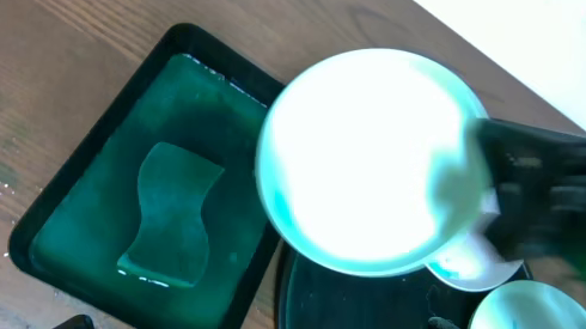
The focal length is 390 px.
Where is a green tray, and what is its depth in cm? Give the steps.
Location: (142, 233)
Edge pixels: (109, 313), (240, 56)
Span in the image = sqrt((240 - 109)**2 + (313 - 56)**2) = 288 px
Real span ~ 26.8 cm
Distance = focal length * real span / span in the image = 390 * 26.8 / 288 = 36.3 cm
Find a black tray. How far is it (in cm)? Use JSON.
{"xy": [145, 306], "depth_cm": 33.0}
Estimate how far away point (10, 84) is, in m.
0.336
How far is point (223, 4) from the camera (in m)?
0.441
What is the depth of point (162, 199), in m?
0.349
